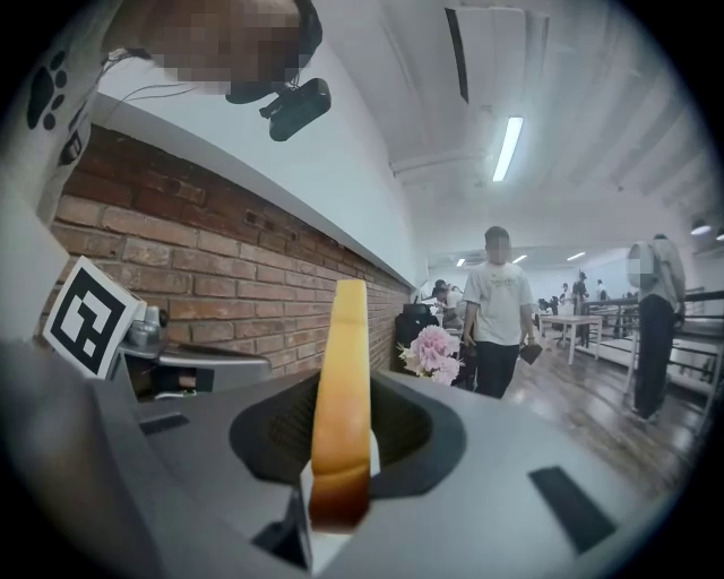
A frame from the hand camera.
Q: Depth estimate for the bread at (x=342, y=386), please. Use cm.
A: 8.8 cm
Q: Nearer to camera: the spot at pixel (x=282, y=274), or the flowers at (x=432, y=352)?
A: the flowers at (x=432, y=352)
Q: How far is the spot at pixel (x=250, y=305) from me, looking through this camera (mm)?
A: 455 mm
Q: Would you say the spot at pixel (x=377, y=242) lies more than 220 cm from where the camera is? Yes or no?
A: no
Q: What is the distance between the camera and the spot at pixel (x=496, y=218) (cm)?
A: 257.3 cm
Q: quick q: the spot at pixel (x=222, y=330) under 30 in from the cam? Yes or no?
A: yes
